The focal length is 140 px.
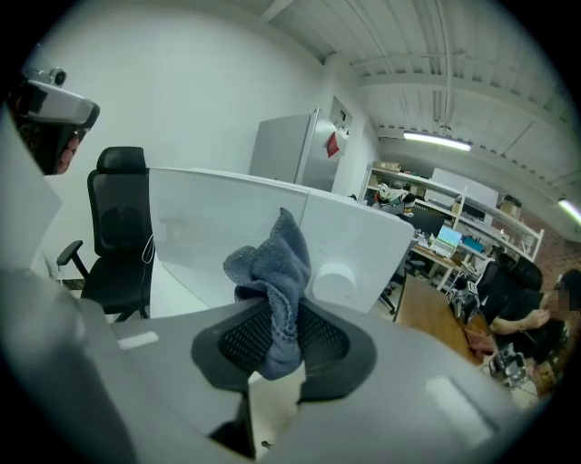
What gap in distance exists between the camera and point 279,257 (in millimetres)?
96

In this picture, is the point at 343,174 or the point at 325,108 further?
the point at 343,174

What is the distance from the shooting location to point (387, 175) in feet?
8.304

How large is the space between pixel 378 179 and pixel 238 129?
2914mm

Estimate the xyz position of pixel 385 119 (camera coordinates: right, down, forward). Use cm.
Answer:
(197.5, -228.4, 199.5)

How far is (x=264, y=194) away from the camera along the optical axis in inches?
4.95

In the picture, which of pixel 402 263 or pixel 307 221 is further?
pixel 402 263

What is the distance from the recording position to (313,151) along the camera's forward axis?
76.4 centimetres

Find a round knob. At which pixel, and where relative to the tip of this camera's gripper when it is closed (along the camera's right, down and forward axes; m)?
(338, 283), offset (0.049, -0.008, 0.002)

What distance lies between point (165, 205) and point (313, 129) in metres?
0.817

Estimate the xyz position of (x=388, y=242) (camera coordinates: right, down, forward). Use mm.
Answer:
(80, 10, 96)

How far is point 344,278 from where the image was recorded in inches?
4.17

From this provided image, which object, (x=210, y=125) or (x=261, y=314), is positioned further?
(x=210, y=125)

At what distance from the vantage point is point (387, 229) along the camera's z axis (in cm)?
9.5

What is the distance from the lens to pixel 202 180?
151 mm

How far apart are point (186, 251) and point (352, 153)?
2.209 m

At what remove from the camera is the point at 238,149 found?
1.031 meters

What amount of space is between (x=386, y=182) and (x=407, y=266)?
2.499 metres
